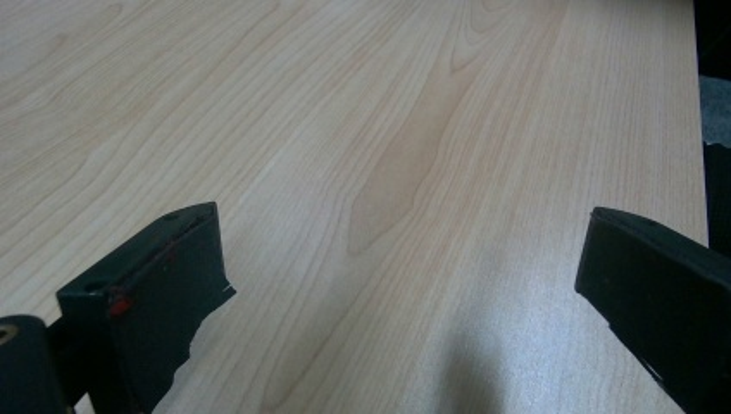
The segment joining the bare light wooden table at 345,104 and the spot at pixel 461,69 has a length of 0.072 meters.
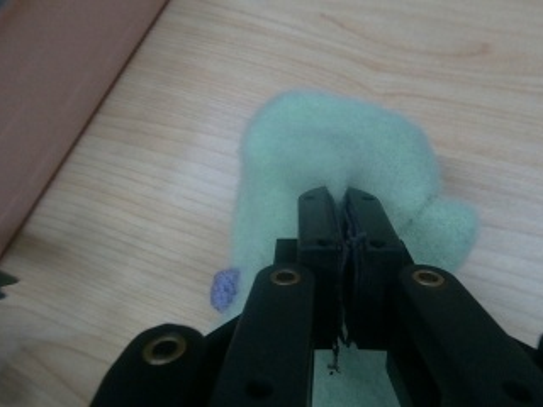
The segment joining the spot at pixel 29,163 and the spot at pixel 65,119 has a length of 0.029 meters.
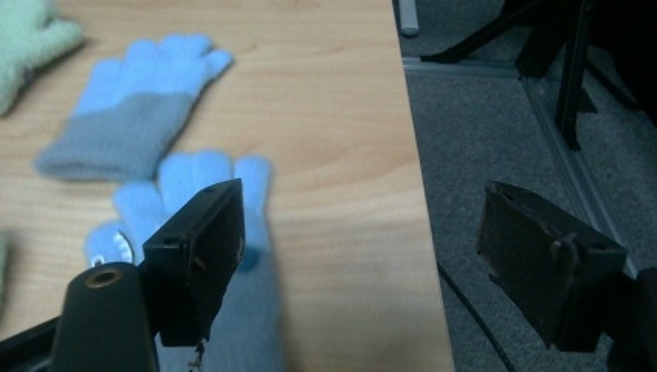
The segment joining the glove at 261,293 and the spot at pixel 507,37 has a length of 1.541 meters.
